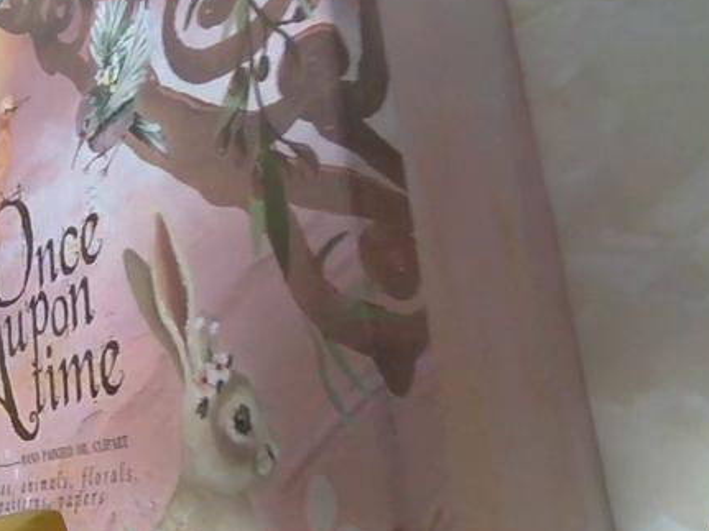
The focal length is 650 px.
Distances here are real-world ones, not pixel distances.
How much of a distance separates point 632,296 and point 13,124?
0.514 ft

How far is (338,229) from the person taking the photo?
0.315 ft

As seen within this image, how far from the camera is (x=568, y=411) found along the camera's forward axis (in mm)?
141

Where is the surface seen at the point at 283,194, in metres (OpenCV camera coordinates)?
(-0.011, -0.011, 0.103)

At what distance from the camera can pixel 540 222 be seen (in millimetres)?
156

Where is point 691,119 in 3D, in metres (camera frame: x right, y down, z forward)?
(0.077, -0.034, 0.146)

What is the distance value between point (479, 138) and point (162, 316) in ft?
0.240

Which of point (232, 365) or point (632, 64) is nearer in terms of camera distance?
point (232, 365)

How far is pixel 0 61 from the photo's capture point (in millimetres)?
173

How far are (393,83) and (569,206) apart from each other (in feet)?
0.238

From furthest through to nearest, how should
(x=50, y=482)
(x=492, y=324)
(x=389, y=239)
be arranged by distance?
(x=50, y=482) → (x=492, y=324) → (x=389, y=239)

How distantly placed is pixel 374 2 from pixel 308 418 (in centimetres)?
7.0

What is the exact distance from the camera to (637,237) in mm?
150

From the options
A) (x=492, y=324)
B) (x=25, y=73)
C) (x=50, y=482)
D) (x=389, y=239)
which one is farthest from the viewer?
(x=25, y=73)

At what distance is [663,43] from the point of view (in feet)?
0.497

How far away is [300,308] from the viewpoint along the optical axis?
99mm

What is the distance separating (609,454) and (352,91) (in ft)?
0.346

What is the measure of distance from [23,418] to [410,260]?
105 mm

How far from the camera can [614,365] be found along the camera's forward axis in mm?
151

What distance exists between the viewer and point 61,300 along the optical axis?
143 mm

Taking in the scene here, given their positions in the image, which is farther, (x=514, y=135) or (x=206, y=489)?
(x=514, y=135)

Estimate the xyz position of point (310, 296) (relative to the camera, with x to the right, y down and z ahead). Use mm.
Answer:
(-7, 5, 98)
